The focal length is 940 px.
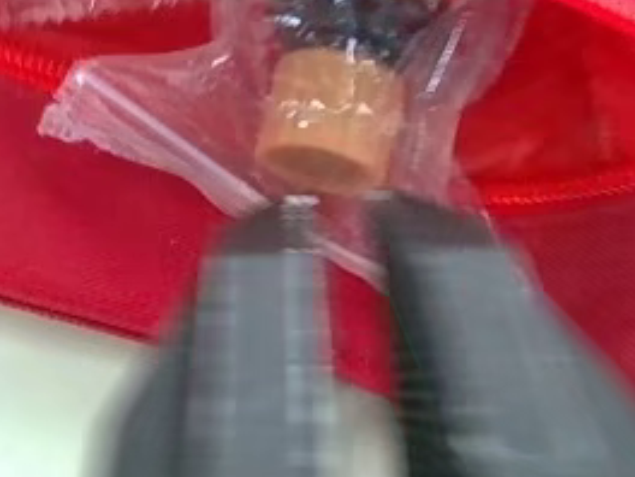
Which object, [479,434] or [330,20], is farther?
[330,20]

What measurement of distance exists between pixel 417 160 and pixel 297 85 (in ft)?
0.058

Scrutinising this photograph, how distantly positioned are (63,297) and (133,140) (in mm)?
27

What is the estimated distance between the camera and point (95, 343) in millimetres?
126

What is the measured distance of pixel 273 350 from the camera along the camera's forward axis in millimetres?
68

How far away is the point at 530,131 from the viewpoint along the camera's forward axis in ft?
0.433

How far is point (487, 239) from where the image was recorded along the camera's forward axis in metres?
0.080

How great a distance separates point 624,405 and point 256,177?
0.198 ft

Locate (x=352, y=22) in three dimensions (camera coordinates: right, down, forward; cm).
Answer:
(0.4, -2.7, 11.4)

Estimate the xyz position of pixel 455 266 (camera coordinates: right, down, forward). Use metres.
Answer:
(0.011, 0.002, 0.077)

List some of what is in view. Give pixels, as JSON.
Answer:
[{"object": "small clear packet", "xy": [325, 71]}]

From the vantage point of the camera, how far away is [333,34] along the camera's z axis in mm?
114

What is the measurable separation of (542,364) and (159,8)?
8.1cm

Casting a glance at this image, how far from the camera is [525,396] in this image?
0.215 feet

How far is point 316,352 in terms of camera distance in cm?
6.8

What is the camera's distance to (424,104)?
11.7 cm
